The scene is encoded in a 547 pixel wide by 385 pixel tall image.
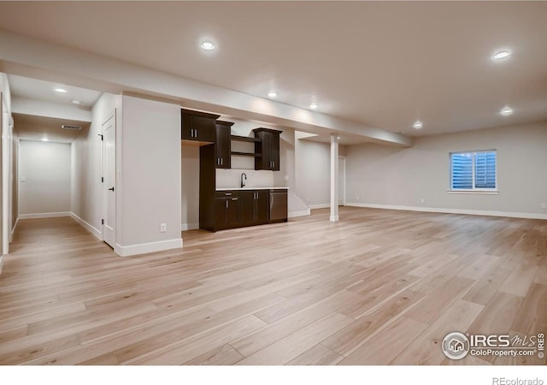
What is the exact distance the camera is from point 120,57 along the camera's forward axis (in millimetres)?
3391

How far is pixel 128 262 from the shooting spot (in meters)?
3.45

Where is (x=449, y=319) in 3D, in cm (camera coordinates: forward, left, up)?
(196, -128, -92)

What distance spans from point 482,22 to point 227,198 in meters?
4.72

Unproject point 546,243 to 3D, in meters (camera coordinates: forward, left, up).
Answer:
(4.41, -4.45, -0.83)

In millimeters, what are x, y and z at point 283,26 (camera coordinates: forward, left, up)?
(2740, -99, 1682)

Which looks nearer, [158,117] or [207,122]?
[158,117]

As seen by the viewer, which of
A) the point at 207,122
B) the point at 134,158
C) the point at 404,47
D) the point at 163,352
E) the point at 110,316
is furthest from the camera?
the point at 207,122

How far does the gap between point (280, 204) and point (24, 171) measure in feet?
25.1

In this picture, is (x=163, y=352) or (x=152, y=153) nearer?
(x=163, y=352)

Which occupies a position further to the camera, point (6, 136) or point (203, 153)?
point (203, 153)

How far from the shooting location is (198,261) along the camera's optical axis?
347 centimetres

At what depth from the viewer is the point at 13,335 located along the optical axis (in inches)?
69.3

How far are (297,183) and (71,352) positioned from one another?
841 cm

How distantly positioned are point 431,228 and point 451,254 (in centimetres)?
239

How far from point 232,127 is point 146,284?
463 cm

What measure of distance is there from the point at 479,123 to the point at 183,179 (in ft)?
25.8

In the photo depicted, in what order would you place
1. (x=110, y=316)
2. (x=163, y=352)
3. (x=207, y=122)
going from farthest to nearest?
(x=207, y=122), (x=110, y=316), (x=163, y=352)

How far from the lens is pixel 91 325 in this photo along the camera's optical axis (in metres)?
1.90

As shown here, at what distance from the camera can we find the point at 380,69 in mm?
3871

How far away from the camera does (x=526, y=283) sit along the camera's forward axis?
267 centimetres

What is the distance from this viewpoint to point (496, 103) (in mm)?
5441

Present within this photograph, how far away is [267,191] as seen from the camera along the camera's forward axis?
6555mm
